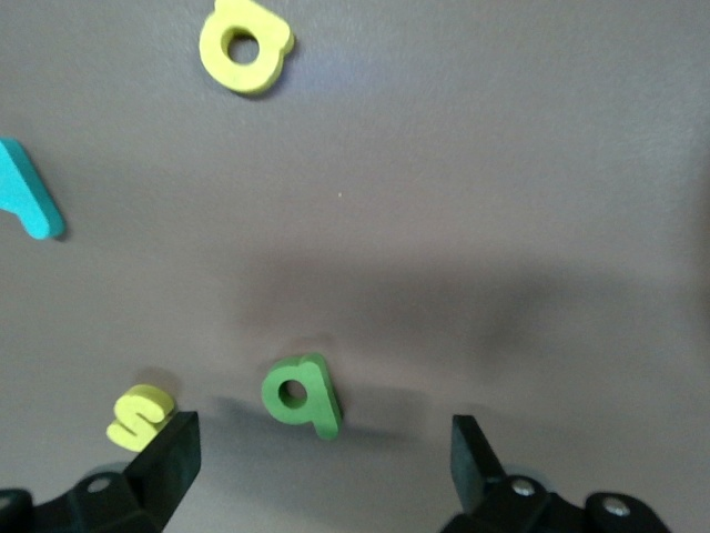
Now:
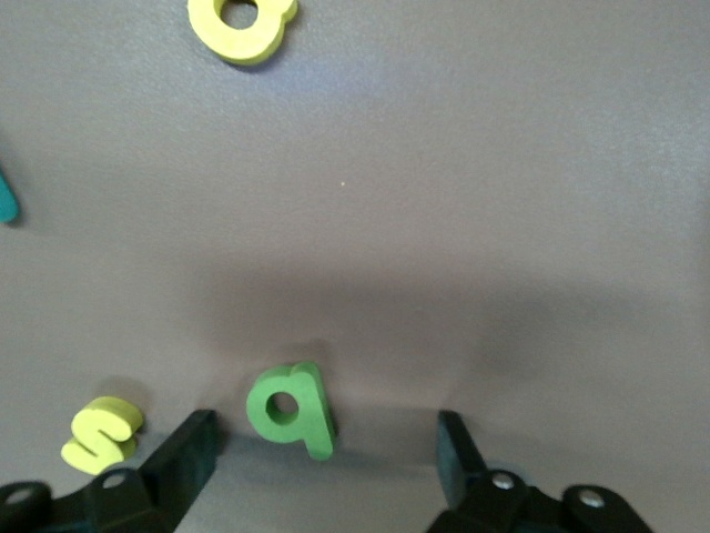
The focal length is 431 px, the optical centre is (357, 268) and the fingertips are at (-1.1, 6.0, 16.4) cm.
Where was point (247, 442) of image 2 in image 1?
[264, 423]
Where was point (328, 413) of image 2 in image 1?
[333, 398]
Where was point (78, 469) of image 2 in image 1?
[121, 446]
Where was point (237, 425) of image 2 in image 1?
[255, 409]
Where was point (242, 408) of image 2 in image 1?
[258, 393]
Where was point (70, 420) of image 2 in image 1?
[113, 404]
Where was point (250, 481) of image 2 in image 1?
[267, 457]
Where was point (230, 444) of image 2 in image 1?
[249, 425]
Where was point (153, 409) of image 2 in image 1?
[182, 395]
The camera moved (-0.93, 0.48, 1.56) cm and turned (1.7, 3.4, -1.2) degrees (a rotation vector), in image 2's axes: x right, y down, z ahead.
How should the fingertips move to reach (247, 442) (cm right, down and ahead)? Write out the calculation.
In image 1: (264, 423)
Lens distortion: small
With the camera's turn undone = (264, 423) rotated by (-1.7, -3.4, 1.2) degrees = (232, 438)
Disparity in x = 232 - 247 = -15 px
Pixels from centre = 232 - 357 = -125 px
Depth = (focal length × move right - pixels from centre × move ahead) / disparity = (431 × (-0.93) - (-125) × 1.56) / (-15) = (-400.83 - (-195)) / (-15) = -205.83 / (-15) = 13.7 cm
Right of the camera = (x - centre x) × depth / focal length = (247 - 357) × 13.7 / 431 = -3.5 cm
Down from the camera = (y - centre y) × depth / focal length = (442 - 268) × 13.7 / 431 = 5.5 cm
Offset = (right, down, depth) - fingertips = (-3.5, 5.5, 13.7) - (-1.1, 6.0, 16.4) = (-2.4, -0.5, -2.7) cm
Between the fingers? maybe
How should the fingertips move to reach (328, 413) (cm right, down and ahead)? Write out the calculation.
In image 1: (333, 398)
Lens distortion: small
With the camera's turn undone = (333, 398) rotated by (-1.7, -3.4, 1.2) degrees = (304, 412)
Disparity in x = 304 - 328 = -24 px
Pixels from centre = 304 - 357 = -53 px
Depth = (focal length × move right - pixels from centre × move ahead) / disparity = (431 × (-0.93) - (-53) × 1.56) / (-24) = (-400.83 - (-82.68)) / (-24) = -318.15 / (-24) = 13.3 cm
Right of the camera = (x - centre x) × depth / focal length = (328 - 357) × 13.3 / 431 = -0.9 cm
Down from the camera = (y - centre y) × depth / focal length = (413 - 268) × 13.3 / 431 = 4.5 cm
Offset = (right, down, depth) - fingertips = (-0.9, 4.5, 13.3) - (-1.1, 6.0, 16.4) = (0.2, -1.5, -3.1) cm
Between the fingers? no
